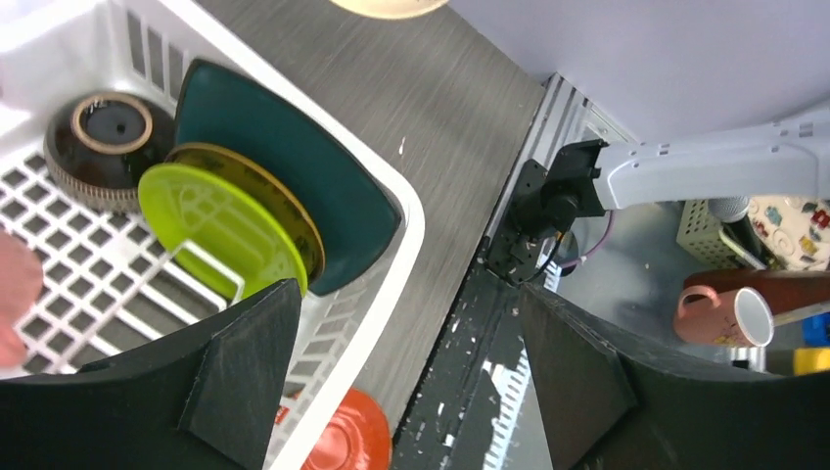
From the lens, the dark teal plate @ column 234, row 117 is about 0.29 meters away.
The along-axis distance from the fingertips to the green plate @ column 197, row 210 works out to 0.14 meters.
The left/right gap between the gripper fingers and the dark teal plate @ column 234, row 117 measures 0.12 meters left.
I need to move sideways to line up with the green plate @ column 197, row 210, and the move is 0.16 meters left.
